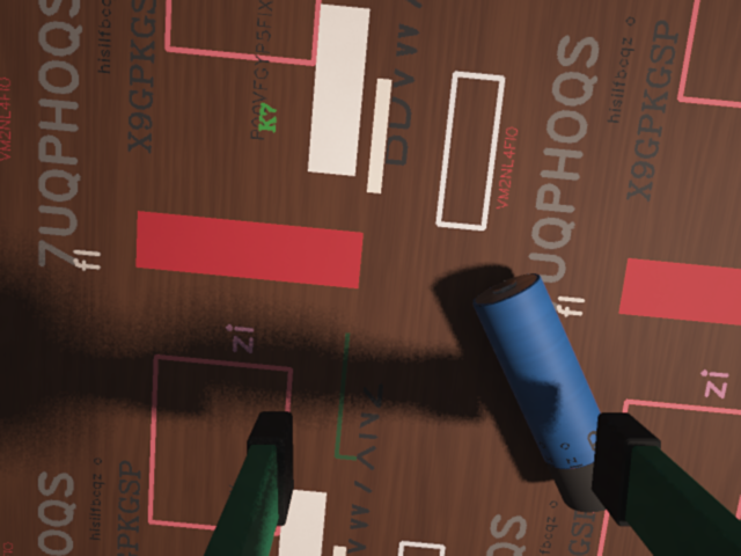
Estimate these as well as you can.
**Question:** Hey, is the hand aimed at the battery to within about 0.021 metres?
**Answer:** nope

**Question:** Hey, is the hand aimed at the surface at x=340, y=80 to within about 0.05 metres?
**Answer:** nope

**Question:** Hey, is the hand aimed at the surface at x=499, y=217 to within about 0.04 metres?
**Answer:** nope

